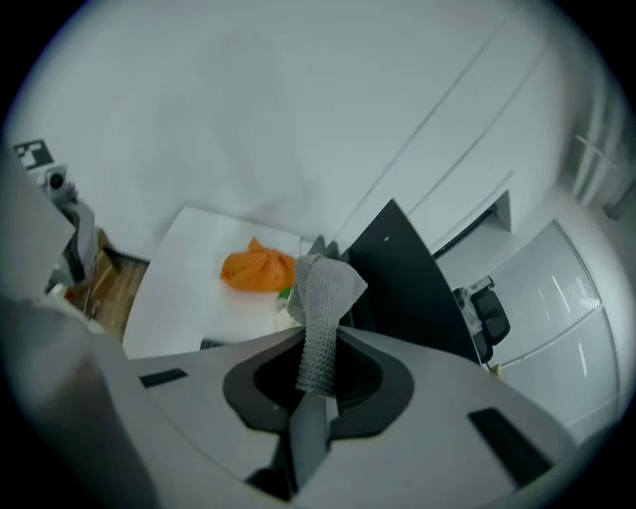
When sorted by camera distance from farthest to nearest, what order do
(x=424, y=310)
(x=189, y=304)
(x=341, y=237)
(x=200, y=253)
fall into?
(x=341, y=237) > (x=200, y=253) > (x=189, y=304) > (x=424, y=310)

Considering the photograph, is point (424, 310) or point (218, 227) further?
point (218, 227)

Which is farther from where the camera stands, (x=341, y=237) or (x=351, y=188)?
(x=341, y=237)

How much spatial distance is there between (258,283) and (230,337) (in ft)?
0.66

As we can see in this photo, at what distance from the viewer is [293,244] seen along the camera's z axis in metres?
0.77

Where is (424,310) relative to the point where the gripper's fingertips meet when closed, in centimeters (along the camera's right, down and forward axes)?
(21.9, 6.3, 15.5)

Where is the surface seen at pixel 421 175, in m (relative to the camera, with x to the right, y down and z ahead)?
(0.496, -0.388, 0.612)

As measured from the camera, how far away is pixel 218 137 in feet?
1.32

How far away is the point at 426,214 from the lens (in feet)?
2.69

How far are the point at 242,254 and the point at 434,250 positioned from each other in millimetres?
1400

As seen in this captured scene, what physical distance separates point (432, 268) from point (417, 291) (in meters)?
0.06

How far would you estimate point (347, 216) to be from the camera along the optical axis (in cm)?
78.7

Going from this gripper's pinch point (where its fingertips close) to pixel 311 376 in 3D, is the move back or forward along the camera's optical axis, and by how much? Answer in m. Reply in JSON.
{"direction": "back", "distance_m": 0.033}

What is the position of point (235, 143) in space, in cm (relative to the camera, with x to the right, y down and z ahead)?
(-31.7, -40.6, 43.5)

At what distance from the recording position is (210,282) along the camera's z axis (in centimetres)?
46.5

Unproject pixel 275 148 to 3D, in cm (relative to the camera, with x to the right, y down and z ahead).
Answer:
(-17.0, -39.4, 48.3)

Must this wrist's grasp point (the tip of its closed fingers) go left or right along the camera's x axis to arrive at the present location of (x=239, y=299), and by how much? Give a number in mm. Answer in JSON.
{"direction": "left", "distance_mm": 284}

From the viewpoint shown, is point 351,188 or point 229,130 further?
point 351,188

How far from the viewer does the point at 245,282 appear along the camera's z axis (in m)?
0.47

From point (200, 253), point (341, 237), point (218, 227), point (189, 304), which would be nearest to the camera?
point (189, 304)

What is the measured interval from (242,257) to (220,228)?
0.28 metres

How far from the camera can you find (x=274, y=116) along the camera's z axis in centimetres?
39.2

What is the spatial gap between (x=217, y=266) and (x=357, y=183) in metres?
0.69

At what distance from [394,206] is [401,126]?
1.270 ft

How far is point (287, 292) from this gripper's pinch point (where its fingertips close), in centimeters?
41.3

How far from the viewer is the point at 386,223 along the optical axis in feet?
1.30

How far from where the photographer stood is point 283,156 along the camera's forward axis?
512mm
